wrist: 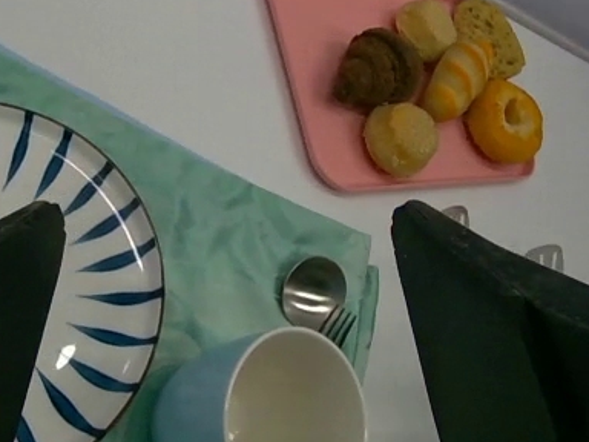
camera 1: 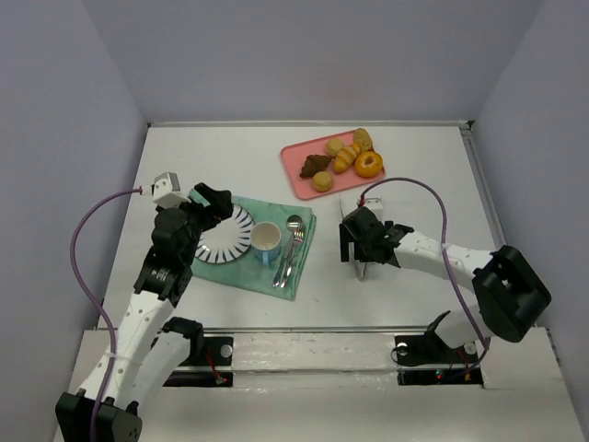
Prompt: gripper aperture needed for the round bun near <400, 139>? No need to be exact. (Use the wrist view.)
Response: About 62 millimeters.

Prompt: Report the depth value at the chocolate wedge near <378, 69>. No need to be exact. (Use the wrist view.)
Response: About 499 millimeters.

